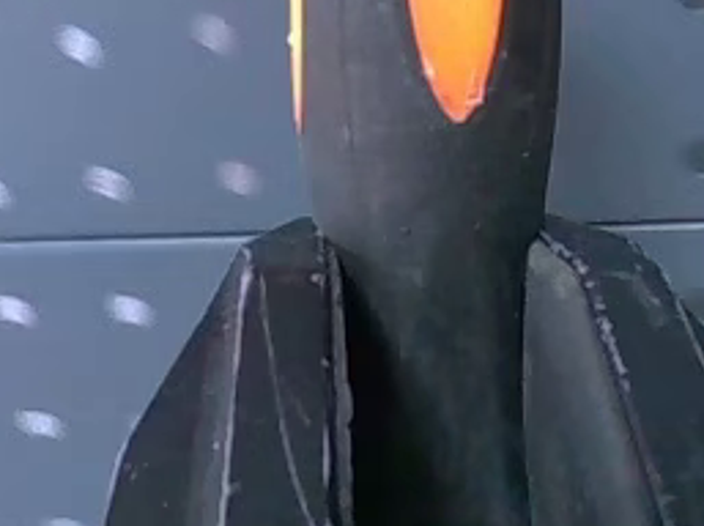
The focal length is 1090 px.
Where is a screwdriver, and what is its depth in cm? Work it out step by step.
Location: (431, 47)
Edges: (308, 171), (546, 171)
Span in the image = 546 − 308 = 238 px
True span ≈ 2.0 cm
Distance = focal length × true span ÷ span in the image = 1090 × 2.0 ÷ 238 = 9.2 cm
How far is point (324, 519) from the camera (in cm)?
6.3
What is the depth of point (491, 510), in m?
0.087
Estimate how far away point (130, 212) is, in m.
0.186
